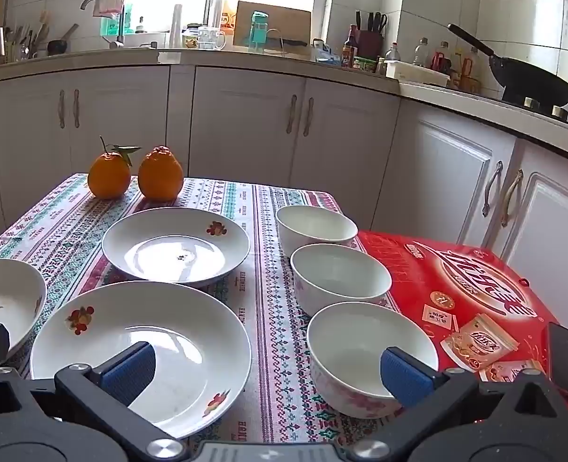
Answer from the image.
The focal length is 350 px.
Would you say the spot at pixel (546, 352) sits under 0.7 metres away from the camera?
yes
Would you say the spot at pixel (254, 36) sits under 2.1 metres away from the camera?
yes
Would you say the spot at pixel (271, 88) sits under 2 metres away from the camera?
yes
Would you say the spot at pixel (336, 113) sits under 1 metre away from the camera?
no
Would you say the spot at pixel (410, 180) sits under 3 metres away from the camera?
yes
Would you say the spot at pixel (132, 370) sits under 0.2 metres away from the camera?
yes
